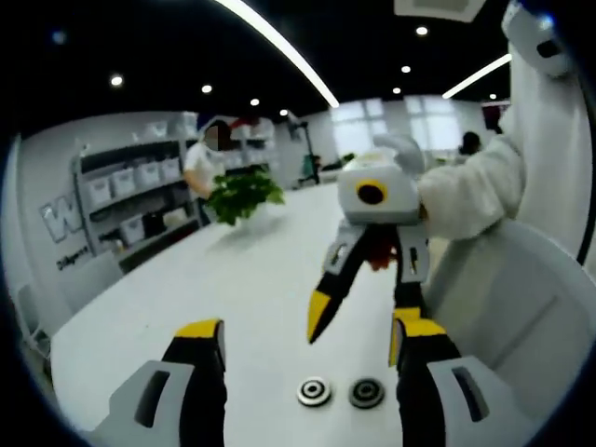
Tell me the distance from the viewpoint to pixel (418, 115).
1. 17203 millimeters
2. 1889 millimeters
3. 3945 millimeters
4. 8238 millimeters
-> 3. 3945 millimeters
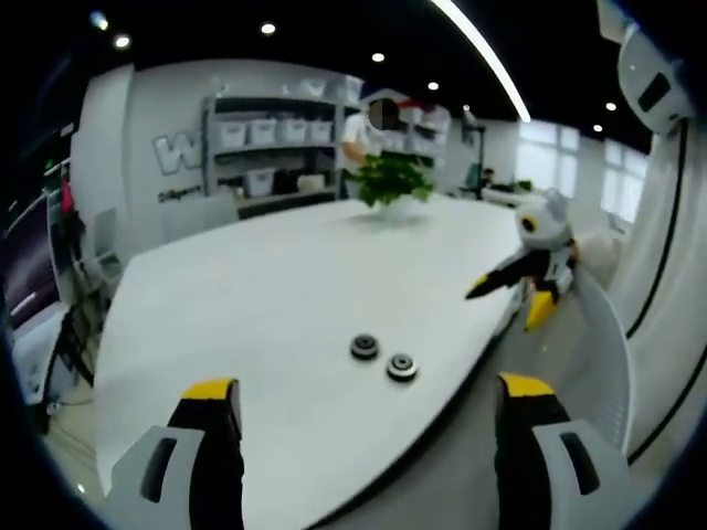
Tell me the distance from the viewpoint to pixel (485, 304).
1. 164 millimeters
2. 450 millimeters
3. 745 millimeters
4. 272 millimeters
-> 2. 450 millimeters
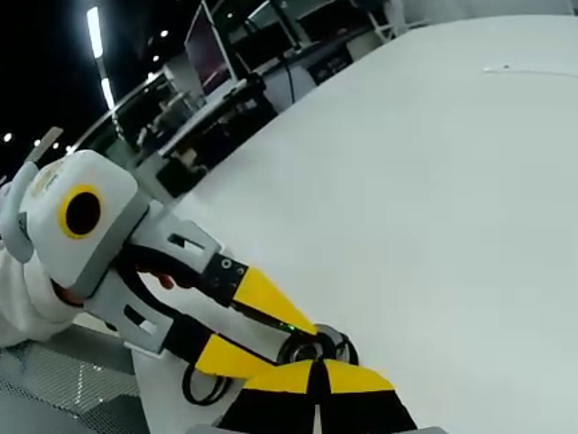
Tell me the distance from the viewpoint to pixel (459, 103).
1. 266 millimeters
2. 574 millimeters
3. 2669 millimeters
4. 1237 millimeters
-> 1. 266 millimeters
